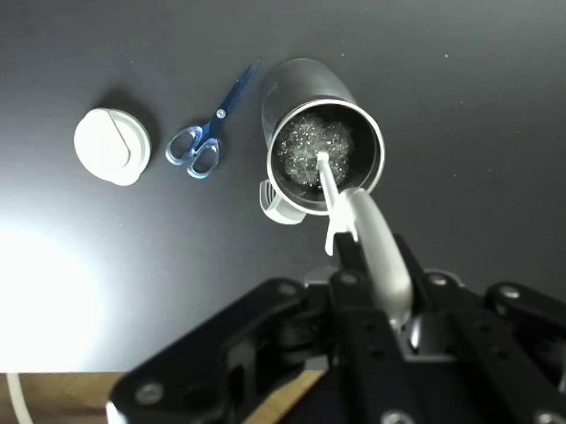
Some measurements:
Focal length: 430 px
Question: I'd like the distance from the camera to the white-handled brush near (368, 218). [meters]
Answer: 0.158

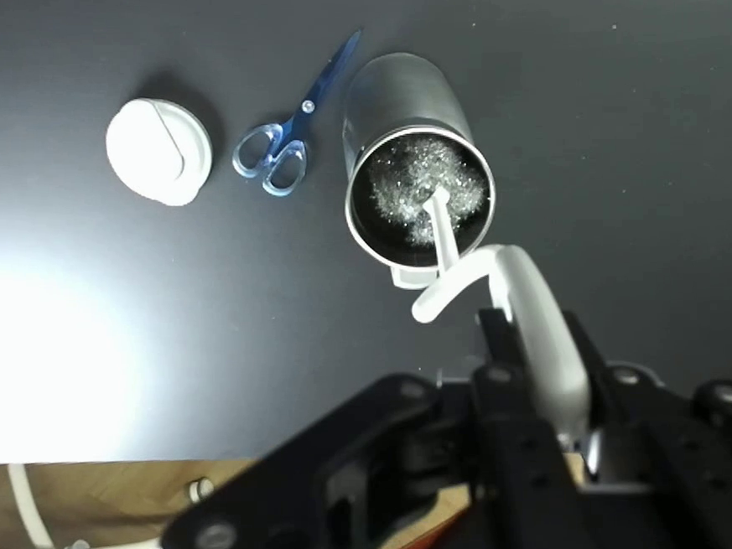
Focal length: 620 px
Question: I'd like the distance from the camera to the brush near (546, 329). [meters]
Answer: 0.141

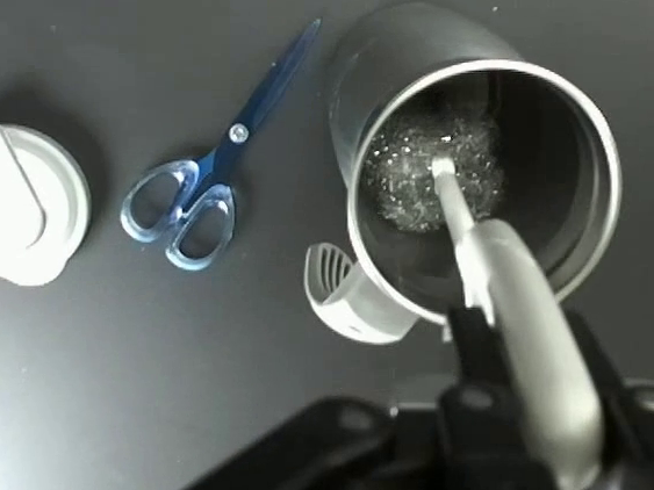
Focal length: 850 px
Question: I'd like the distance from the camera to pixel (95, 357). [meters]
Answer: 0.535

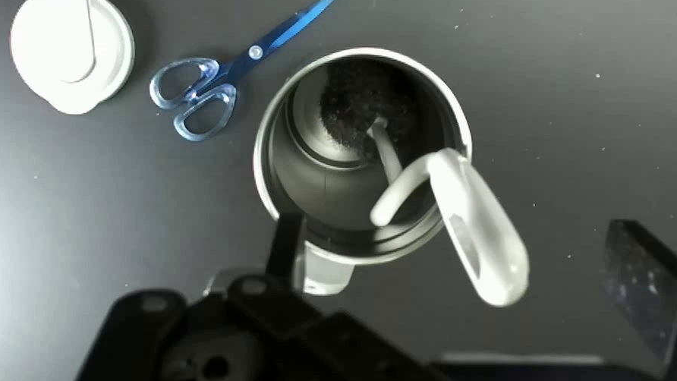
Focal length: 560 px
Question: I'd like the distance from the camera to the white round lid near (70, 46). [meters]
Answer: 0.413

